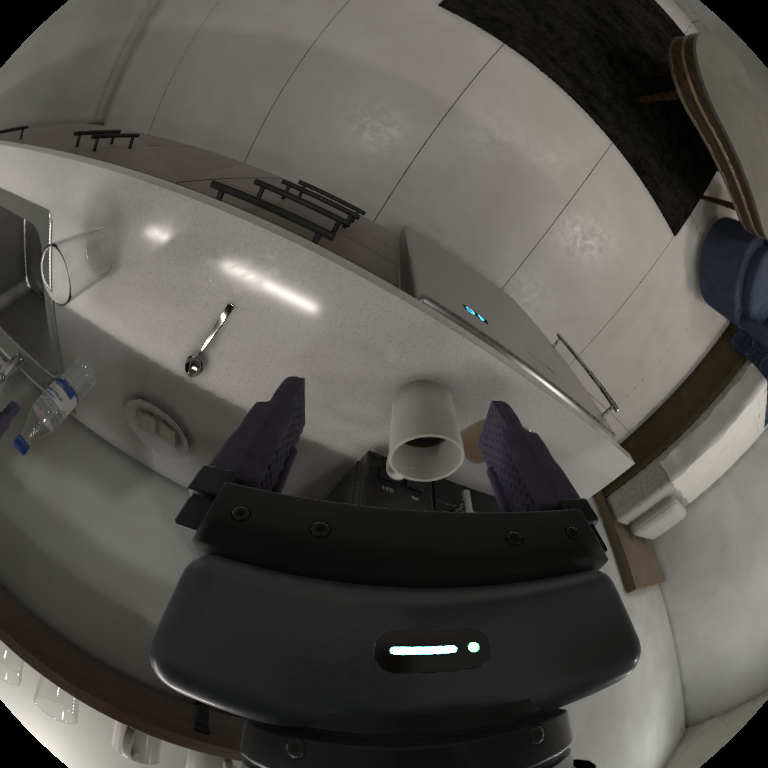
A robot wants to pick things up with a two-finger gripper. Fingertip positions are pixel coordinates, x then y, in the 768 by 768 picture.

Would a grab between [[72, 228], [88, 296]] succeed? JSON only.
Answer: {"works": true}

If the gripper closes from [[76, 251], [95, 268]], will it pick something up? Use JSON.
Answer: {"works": false, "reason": "slips"}

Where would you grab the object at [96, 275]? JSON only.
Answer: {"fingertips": [[73, 227], [92, 289]]}

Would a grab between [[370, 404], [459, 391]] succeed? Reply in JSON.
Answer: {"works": false, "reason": "misses"}

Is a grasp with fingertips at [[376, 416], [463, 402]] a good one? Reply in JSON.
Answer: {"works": false, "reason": "slips"}

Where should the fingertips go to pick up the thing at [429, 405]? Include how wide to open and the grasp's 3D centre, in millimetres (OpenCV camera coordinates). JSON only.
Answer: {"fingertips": [[385, 442], [465, 435]], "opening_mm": 90, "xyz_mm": [46, 61, 327]}

